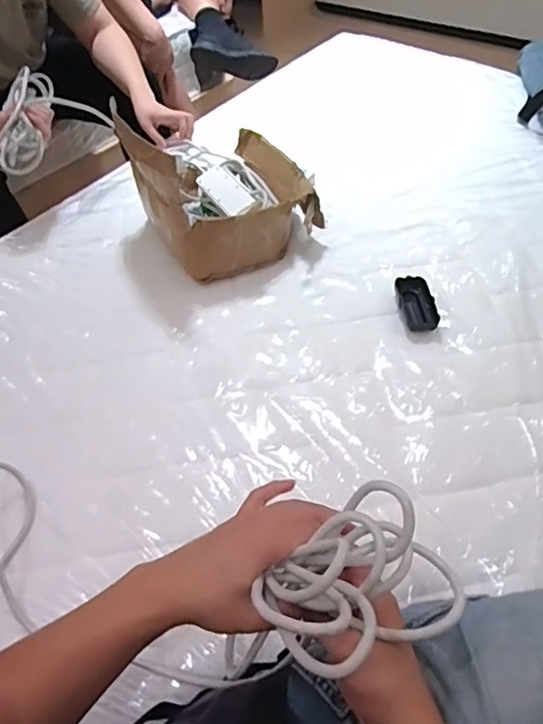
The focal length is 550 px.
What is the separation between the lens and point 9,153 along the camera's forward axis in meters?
0.985

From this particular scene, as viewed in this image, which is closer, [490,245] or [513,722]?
[513,722]

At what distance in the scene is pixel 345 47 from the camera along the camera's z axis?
5.256 ft

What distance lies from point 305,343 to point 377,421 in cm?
17.5

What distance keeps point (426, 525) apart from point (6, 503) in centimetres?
52.2

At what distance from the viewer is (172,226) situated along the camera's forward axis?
879mm

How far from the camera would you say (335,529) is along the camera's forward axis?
424 millimetres

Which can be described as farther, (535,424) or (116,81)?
(116,81)

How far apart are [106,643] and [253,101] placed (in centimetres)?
138.5

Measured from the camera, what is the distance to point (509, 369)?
79.8 centimetres

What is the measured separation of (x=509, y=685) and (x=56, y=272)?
0.918 metres

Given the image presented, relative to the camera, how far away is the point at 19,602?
614 mm

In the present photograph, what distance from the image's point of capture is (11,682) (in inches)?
14.65

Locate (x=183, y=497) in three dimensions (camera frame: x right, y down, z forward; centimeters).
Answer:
(-11.2, 17.1, 69.6)

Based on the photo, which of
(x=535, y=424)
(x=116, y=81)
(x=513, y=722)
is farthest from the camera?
(x=116, y=81)

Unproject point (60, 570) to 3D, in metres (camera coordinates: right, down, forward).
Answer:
(-0.247, 0.244, 0.641)

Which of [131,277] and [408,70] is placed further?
[408,70]

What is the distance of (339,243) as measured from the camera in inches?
40.03

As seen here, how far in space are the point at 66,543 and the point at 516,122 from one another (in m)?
1.368

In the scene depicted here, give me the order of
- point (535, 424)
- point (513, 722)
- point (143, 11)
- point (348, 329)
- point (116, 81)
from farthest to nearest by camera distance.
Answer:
point (143, 11) > point (116, 81) > point (348, 329) > point (535, 424) > point (513, 722)

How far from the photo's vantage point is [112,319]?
909 mm

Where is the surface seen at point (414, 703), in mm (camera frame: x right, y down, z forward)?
(94, 225, 362)

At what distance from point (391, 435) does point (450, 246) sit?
0.429m
